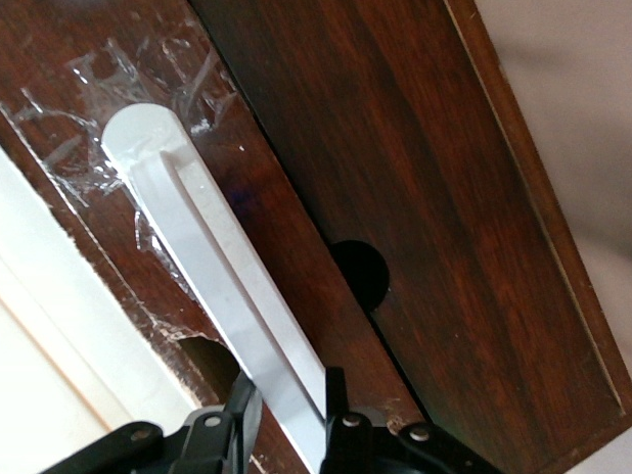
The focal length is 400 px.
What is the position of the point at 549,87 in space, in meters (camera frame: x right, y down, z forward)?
(0.107, -0.069, 0.181)

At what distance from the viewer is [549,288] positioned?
0.23 meters

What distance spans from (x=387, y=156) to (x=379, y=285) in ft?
0.22

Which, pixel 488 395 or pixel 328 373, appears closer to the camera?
pixel 328 373

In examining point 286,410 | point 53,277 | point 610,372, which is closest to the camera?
point 286,410

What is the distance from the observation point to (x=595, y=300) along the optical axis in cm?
23.3

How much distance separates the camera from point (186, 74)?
16.6 centimetres

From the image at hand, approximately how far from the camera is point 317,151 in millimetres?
189

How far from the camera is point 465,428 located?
0.754 feet

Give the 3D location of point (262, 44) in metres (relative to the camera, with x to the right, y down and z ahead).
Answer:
(-0.024, -0.086, 0.176)

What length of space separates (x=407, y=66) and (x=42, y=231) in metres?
0.18

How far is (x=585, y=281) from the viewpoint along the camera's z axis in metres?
0.23

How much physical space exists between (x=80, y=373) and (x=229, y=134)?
13.6 cm

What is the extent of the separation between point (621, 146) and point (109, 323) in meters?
0.24

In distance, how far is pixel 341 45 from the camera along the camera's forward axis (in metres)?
0.18

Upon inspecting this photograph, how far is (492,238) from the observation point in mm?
217

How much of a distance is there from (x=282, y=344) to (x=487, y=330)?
0.13 meters

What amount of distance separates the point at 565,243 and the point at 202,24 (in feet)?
0.72

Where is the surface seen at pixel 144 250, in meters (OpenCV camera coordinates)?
(-0.076, 0.006, 0.174)

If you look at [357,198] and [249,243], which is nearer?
[249,243]

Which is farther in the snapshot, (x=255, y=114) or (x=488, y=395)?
(x=488, y=395)

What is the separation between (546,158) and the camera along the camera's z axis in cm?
20.7

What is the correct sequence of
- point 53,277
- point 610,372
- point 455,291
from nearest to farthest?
point 53,277, point 455,291, point 610,372
